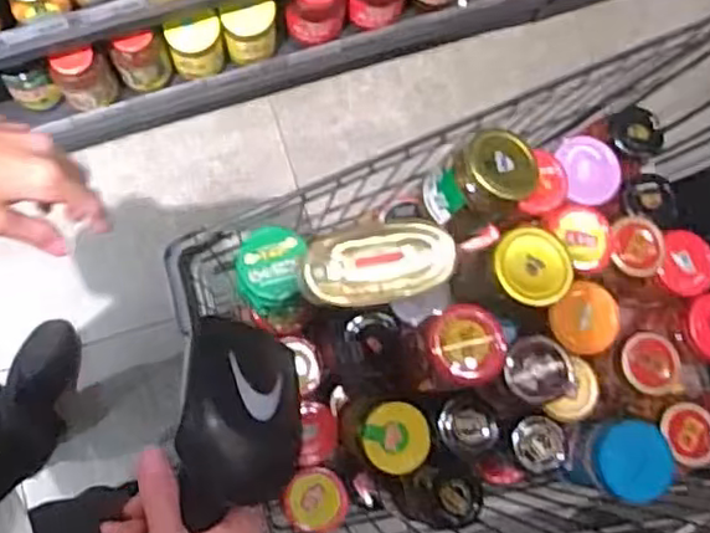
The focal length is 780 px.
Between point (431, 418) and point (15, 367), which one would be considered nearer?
point (431, 418)

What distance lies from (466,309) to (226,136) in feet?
2.927

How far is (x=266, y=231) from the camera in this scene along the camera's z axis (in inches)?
29.70

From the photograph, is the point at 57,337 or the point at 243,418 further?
the point at 57,337

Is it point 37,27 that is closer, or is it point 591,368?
point 591,368

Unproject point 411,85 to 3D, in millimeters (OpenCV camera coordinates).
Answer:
(106, -345, 1493)

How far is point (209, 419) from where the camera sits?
402 millimetres

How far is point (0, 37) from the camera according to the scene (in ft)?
3.345

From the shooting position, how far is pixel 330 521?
804mm

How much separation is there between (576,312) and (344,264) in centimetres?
21.8

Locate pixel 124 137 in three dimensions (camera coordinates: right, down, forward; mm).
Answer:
(-429, -240, 1413)

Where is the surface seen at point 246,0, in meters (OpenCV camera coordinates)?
(-0.164, -0.401, 1.151)

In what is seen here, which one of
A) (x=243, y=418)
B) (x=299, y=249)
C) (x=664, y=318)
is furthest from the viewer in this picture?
(x=664, y=318)

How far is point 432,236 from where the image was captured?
2.320ft

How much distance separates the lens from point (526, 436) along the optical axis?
0.786 m

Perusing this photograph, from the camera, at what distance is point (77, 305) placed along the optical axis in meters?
1.394

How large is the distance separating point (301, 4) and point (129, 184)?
47.4 cm

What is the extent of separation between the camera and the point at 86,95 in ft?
3.961

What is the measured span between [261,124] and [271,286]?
77.3 cm

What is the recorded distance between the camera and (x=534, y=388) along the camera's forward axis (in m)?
0.700

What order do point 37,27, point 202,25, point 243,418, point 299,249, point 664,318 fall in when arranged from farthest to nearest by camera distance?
1. point 202,25
2. point 37,27
3. point 664,318
4. point 299,249
5. point 243,418

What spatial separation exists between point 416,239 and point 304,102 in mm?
847

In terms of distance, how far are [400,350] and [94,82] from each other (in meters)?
0.730
